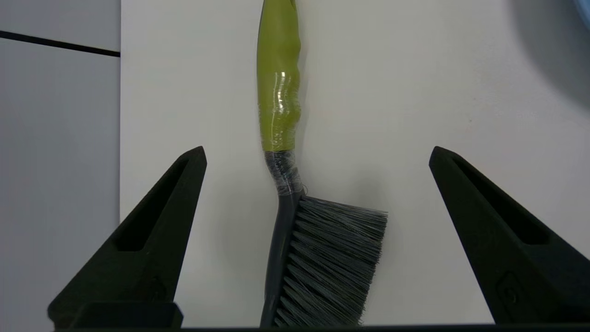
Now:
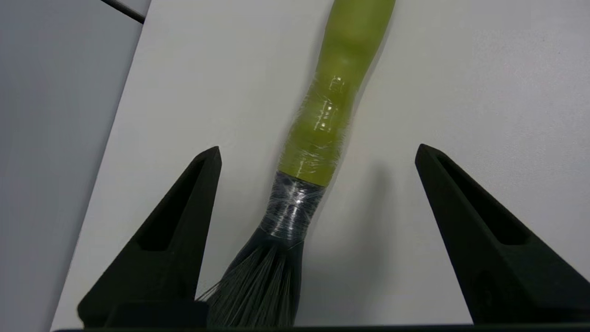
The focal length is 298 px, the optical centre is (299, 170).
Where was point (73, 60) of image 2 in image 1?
[80, 99]
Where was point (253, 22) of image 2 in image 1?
[192, 41]
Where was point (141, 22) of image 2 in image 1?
[118, 56]
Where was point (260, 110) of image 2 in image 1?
[212, 105]
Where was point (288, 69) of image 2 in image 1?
[224, 71]
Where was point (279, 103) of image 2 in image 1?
[223, 97]
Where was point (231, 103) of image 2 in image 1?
[192, 104]
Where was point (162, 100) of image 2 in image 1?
[147, 111]
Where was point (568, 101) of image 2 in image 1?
[410, 55]
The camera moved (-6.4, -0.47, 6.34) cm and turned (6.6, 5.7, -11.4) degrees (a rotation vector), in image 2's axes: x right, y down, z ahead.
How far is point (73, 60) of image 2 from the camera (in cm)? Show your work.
Match in image 1: (80, 99)
Lens distortion: small
Corrected for the turn = (80, 99) rotated by (-6.6, -5.7, 11.4) degrees = (55, 84)
Disparity in y = 84 - 60 = 24 px
Pixels from centre = 84 - 170 = -86 px
Depth = (focal length * move down - pixels from centre * move ahead) / disparity = (298 * (-0.47) - (-86) * 6.34) / 24 = (-140.06 - (-545.24)) / 24 = 405.18 / 24 = 16.9 cm
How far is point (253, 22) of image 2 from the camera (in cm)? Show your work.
Match in image 1: (192, 41)
Lens distortion: small
Corrected for the turn = (192, 41) rotated by (-6.6, -5.7, 11.4) degrees = (188, 55)
Disparity in x = 188 - 253 = -65 px
Pixels from centre = 188 - 299 = -111 px
Depth = (focal length * move right - pixels from centre * move ahead) / disparity = (298 * (-6.4) - (-111) * 6.34) / (-65) = (-1907.2 - (-703.74)) / (-65) = -1203.46 / (-65) = 18.5 cm
